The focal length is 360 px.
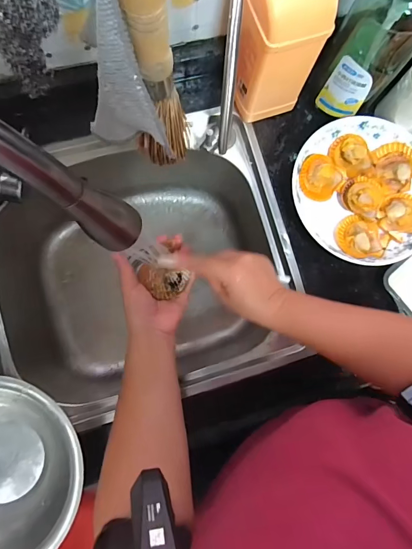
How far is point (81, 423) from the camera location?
56.6 cm

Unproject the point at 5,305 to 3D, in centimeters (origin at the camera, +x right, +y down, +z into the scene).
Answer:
(-29.1, 4.4, 54.3)

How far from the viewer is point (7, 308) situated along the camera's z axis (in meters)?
0.55

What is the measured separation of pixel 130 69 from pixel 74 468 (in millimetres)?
426

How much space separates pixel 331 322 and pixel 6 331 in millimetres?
443

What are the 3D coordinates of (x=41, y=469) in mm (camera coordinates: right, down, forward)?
(-214, 254, 492)

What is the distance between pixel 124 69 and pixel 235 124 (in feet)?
1.15

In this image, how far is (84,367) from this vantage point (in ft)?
2.24

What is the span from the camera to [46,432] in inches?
18.91

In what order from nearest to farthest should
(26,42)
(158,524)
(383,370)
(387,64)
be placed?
(26,42) < (158,524) < (383,370) < (387,64)

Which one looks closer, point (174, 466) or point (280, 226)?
point (174, 466)

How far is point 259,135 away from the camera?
563 mm

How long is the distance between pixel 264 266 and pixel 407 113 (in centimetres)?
34.3

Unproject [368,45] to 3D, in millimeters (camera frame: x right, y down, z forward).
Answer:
(207, -290, 439)

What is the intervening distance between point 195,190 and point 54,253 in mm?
300

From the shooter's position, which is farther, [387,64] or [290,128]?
[290,128]

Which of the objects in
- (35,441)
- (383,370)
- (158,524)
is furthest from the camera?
(35,441)

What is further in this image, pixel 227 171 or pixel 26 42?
pixel 227 171

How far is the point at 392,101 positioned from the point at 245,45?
24.3 centimetres

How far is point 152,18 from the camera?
217 millimetres

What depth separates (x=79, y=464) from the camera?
1.437 feet

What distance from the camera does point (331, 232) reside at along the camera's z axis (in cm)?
53.0

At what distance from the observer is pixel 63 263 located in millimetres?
718
